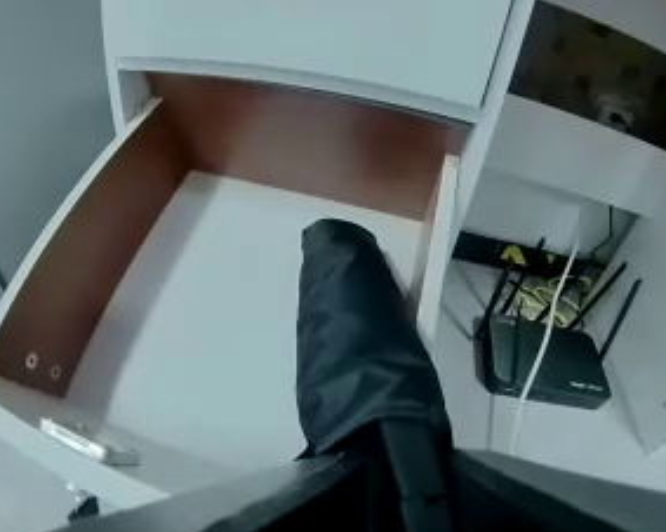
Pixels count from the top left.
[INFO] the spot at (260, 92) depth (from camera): 11.8 inches
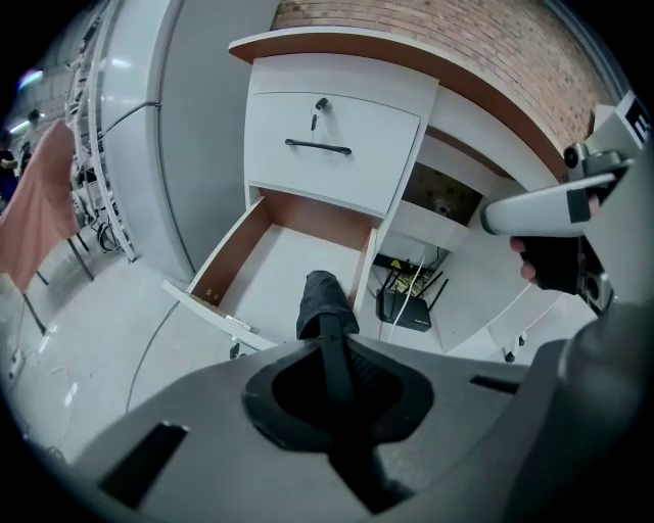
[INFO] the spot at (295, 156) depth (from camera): 9.8 inches
